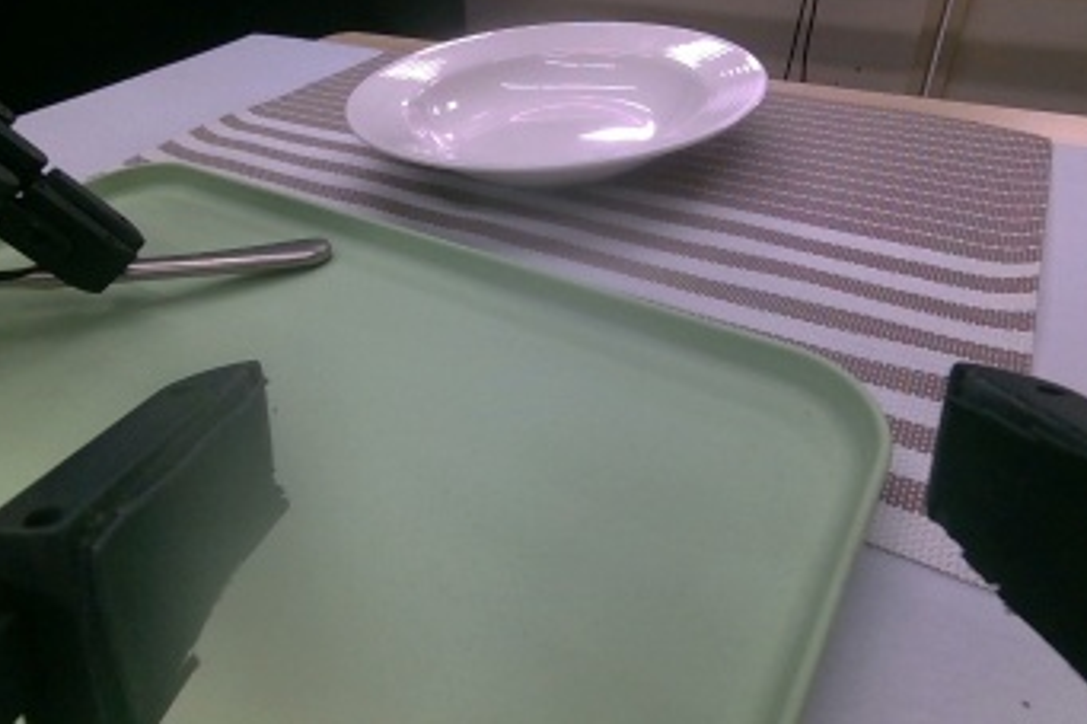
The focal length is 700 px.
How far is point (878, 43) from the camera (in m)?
1.230
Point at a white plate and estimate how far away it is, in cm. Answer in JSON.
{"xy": [556, 94], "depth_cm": 40.6}
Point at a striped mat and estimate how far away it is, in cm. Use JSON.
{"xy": [881, 199], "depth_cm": 30.0}
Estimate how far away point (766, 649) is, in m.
0.147
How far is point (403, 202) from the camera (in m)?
0.328
